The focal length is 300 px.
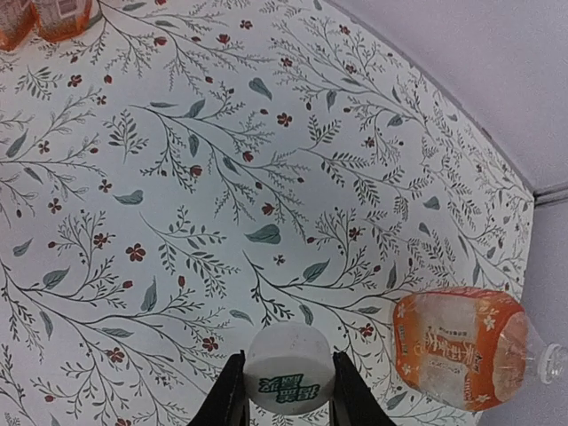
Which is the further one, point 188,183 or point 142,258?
point 188,183

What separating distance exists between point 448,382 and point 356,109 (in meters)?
0.316

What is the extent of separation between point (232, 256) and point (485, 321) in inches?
8.82

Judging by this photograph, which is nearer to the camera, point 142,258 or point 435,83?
point 142,258

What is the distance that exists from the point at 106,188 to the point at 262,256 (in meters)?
0.160

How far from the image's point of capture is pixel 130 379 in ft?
0.714

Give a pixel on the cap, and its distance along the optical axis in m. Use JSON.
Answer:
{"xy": [289, 367], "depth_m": 0.080}

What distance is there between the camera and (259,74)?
12.45 inches

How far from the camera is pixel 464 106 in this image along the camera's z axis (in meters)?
0.436

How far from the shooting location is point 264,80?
1.038 feet

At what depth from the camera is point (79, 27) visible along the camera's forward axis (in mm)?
240

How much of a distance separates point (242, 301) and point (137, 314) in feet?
0.318

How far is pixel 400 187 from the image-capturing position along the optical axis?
0.348 m

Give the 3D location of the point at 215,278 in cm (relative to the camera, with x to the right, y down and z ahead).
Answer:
(-6.3, 6.0, 26.2)

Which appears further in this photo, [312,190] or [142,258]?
[312,190]

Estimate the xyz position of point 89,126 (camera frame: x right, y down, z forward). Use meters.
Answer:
(-0.193, -0.084, 0.246)

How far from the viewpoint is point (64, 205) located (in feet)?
0.745

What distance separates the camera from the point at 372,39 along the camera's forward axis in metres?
0.392
